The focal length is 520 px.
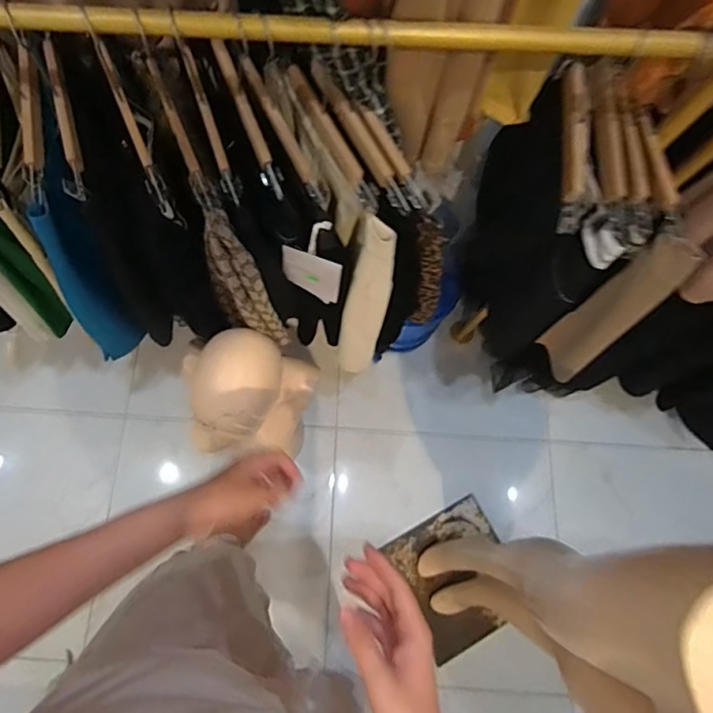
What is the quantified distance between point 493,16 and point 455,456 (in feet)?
3.75

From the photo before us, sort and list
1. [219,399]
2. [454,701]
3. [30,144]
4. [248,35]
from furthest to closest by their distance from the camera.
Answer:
[454,701] > [219,399] > [30,144] > [248,35]

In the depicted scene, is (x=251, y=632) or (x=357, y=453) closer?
(x=251, y=632)

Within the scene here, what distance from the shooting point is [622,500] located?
58.43 inches

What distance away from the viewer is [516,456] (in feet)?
4.92

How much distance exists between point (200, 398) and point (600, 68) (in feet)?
2.37

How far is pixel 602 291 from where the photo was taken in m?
0.77

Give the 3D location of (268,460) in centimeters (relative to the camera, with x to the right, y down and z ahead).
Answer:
(-9.9, 11.0, 57.6)

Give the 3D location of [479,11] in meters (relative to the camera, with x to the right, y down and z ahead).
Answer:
(0.127, -0.359, 0.512)

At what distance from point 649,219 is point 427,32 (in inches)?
13.64

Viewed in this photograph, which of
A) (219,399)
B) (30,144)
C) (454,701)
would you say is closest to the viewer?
(30,144)

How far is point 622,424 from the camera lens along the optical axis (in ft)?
4.98

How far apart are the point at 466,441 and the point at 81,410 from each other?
3.514ft

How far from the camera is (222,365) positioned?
31.16 inches

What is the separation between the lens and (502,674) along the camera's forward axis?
1380 mm

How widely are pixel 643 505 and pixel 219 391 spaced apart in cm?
122.5

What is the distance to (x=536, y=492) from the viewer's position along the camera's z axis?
1485 millimetres

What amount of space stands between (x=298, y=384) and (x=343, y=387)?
1.463 ft

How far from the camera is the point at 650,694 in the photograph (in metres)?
0.49

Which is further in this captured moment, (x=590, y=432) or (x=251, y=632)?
(x=590, y=432)

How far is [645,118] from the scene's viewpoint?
0.64 meters

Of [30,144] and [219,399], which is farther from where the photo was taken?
[219,399]

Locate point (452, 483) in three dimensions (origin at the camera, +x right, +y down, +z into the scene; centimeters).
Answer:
(25.0, 32.8, 145.8)
